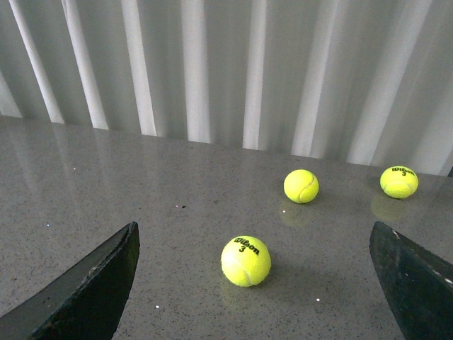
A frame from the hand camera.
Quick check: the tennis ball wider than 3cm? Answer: Yes
